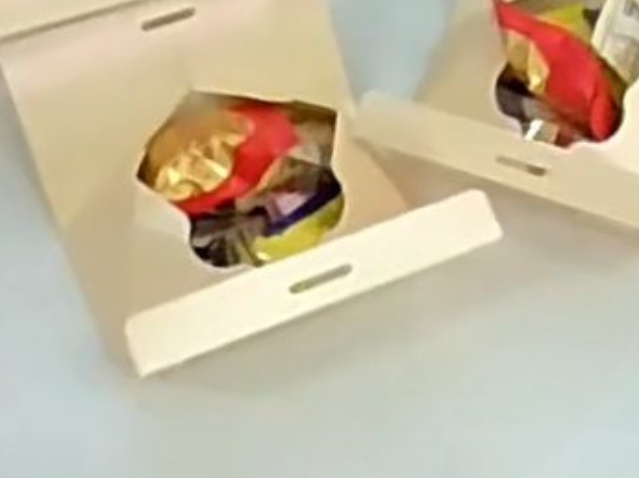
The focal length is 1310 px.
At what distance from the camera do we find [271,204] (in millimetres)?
491

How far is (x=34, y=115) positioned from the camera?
19.82 inches

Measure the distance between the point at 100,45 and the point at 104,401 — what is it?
5.24 inches

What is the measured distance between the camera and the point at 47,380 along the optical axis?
481 millimetres

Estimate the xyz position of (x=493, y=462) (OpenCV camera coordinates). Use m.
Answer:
(0.061, 0.079, 0.456)

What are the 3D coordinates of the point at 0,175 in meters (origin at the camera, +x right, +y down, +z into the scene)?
(-0.125, -0.025, 0.537)

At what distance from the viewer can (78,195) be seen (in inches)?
20.40

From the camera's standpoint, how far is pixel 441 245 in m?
0.43

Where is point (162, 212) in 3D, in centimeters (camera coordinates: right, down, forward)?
(-5.3, -0.9, 45.9)

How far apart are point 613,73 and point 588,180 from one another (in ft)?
0.20

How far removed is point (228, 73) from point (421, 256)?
0.426 ft

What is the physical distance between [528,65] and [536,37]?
0.01 metres

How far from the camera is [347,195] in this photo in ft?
1.56

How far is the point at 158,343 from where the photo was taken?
41.3 cm

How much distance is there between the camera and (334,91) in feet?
1.74

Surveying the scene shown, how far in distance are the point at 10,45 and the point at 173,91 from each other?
0.06 m

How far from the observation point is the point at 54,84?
50.3cm

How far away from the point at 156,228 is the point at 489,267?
127 millimetres
